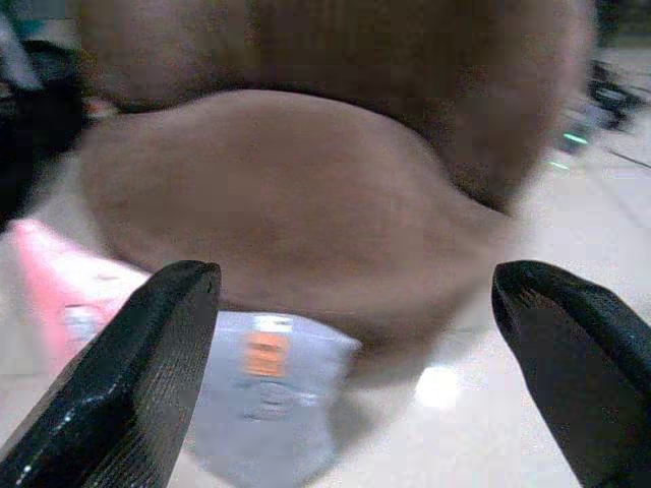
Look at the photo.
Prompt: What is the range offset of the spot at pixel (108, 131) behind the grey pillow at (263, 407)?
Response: 31.3 centimeters.

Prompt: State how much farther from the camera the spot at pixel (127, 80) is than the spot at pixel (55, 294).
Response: 23.8 centimeters.

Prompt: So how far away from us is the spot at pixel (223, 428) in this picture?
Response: 52.5 centimeters.

